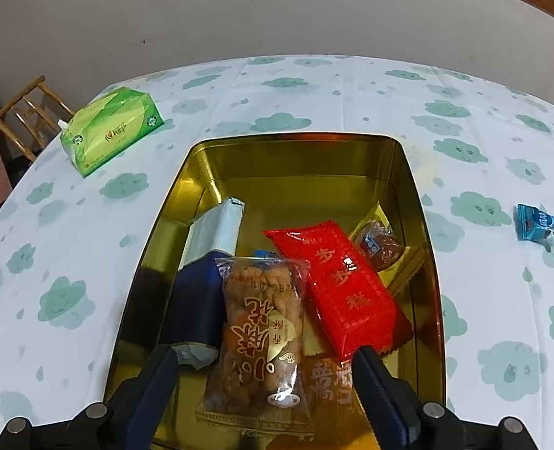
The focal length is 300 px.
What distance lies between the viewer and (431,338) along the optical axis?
0.136m

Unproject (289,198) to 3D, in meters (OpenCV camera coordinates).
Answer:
(0.011, -0.023, 0.258)

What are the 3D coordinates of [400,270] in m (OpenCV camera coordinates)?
(0.079, 0.027, 0.180)

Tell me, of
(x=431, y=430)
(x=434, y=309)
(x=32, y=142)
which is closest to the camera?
(x=431, y=430)

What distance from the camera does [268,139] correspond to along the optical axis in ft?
0.800

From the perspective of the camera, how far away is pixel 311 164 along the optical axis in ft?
0.846

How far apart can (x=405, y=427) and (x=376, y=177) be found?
0.227 m

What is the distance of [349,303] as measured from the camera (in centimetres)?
16.2

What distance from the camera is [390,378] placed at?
0.080 metres

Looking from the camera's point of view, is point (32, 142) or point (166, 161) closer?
point (166, 161)

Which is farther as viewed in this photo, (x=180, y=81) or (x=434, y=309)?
(x=180, y=81)

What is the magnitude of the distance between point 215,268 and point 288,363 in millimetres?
73

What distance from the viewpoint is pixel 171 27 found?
3.294ft

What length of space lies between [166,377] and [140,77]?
2.210ft

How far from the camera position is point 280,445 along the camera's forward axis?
119mm

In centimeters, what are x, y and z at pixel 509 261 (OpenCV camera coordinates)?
(19.4, 2.1, 19.6)

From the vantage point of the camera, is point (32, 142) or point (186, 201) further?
point (32, 142)

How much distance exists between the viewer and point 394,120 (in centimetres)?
32.8

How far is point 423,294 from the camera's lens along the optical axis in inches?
6.29

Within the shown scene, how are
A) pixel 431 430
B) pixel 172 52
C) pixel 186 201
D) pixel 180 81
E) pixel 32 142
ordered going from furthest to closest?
pixel 32 142 > pixel 172 52 > pixel 180 81 > pixel 186 201 > pixel 431 430

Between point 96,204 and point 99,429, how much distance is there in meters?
0.301

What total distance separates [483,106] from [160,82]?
56.0 centimetres

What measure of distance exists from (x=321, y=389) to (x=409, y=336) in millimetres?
72
